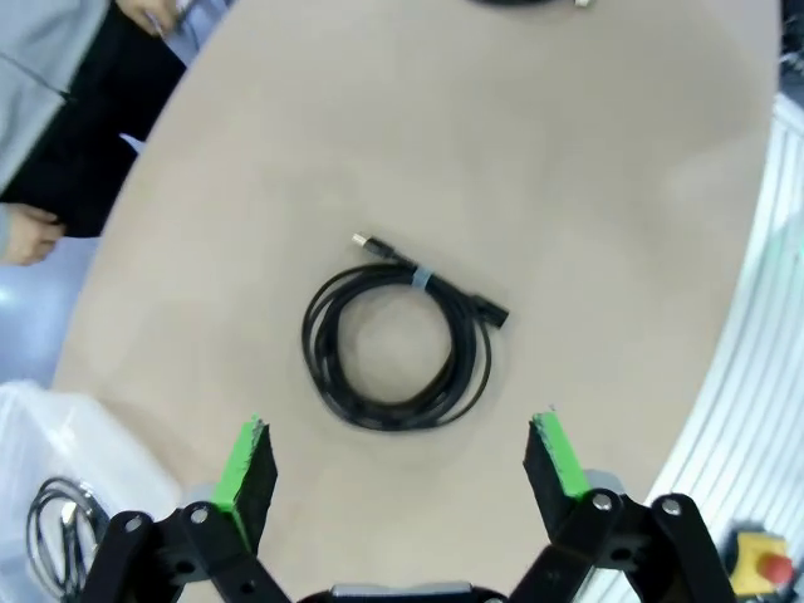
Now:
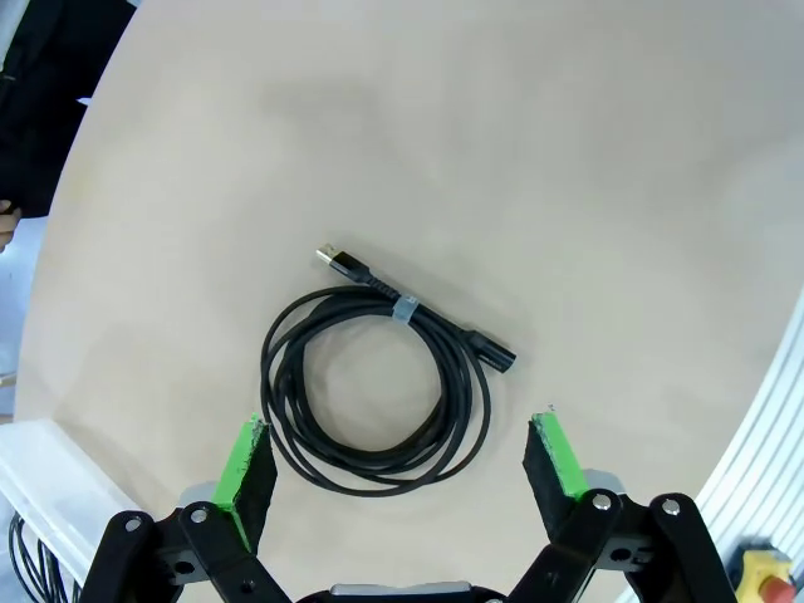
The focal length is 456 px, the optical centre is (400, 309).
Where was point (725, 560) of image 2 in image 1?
[721, 548]
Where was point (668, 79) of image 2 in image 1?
[619, 105]
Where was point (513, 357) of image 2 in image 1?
[506, 314]
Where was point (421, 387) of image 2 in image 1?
[434, 344]
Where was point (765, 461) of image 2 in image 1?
[747, 444]
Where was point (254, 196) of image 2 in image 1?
[300, 198]
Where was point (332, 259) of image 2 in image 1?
[365, 241]
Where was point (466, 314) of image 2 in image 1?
[470, 282]
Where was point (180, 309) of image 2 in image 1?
[231, 289]
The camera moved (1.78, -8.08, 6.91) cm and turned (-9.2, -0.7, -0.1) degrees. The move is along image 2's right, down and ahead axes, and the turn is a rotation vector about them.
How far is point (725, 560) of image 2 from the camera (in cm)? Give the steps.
In image 1: (721, 548)
Lens distortion: too large to triangulate
Depth by eye ≈ 41.2 cm
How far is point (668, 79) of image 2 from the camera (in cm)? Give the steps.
In image 1: (619, 105)
Lens distortion: too large to triangulate
Depth by eye ≈ 24.8 cm
